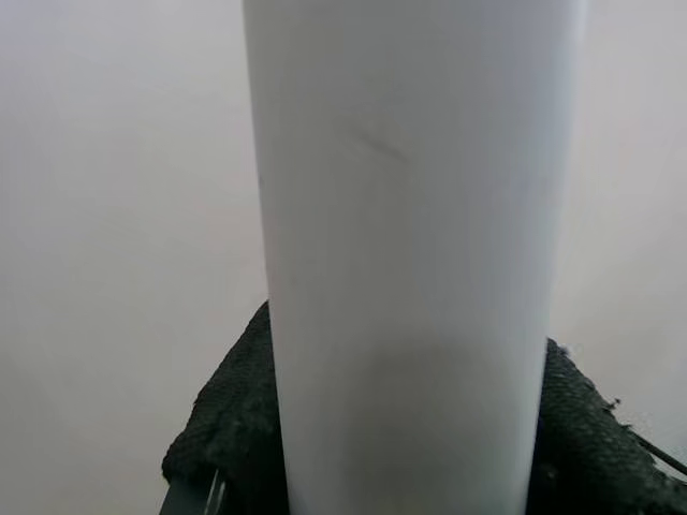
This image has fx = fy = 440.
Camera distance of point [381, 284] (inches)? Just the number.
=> 2.5
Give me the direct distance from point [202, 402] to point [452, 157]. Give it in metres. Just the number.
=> 0.050
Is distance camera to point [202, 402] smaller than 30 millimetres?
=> no
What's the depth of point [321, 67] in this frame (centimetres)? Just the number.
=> 5.6
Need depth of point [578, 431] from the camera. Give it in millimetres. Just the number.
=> 60
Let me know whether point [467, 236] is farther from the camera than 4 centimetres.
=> yes
